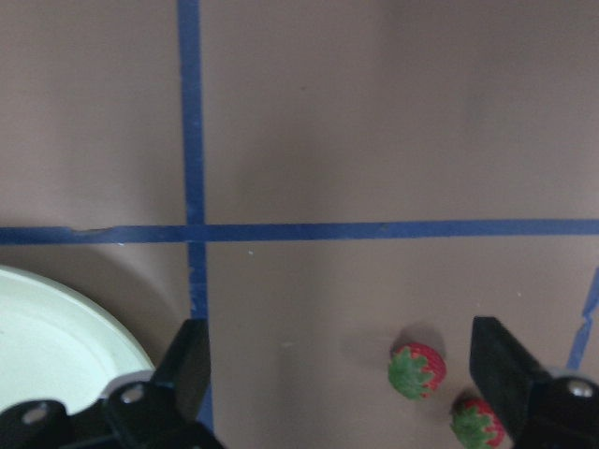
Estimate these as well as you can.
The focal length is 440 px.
Query: If only the right half of the picture were blacked out, would the strawberry near (416, 367) be mostly blacked out too?
Result: Yes.
Query: To bring the plate near (65, 346) to the middle of the view, should the image content be dragged right or left?
Result: Right.
Query: Turned upside down by a half turn, would the image show the strawberry near (416, 367) in its left half?
Result: Yes.
Query: Pushing the plate near (65, 346) leftward: does that bring it nearer the image centre?
Result: No.
